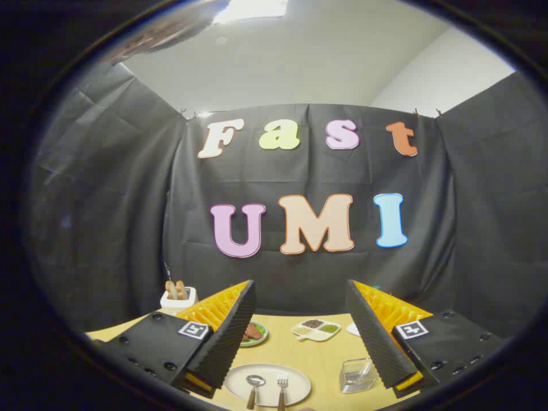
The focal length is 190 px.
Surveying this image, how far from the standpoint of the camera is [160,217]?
1.007 metres

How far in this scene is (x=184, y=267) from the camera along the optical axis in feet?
3.018

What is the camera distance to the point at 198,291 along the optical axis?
2.873 ft

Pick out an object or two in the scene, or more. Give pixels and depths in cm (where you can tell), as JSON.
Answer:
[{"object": "cutlery holder", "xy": [357, 374]}, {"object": "white toaster", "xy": [178, 301], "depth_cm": 52.2}, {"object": "spoon", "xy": [256, 383]}, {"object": "yellow tabletop", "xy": [303, 357]}, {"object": "white plate", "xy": [294, 379]}, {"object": "small green dish", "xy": [255, 333], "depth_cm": 53.0}]

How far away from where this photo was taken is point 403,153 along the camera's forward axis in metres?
0.826

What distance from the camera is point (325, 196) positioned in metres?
0.868

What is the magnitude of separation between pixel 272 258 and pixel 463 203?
1.066m

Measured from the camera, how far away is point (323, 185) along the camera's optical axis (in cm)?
88.3

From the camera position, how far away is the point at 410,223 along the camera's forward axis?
0.747 meters

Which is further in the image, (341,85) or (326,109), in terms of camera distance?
(341,85)

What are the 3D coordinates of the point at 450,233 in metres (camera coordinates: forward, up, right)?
(0.630, -0.160, 0.896)

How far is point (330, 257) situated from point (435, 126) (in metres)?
1.194

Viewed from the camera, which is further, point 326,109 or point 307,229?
point 326,109

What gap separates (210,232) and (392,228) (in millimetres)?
918

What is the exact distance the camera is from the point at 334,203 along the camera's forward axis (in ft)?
2.797

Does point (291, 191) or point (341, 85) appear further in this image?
point (341, 85)

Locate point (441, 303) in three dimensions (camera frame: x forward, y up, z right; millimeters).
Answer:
(543, -599, 852)

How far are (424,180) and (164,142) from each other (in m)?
1.638
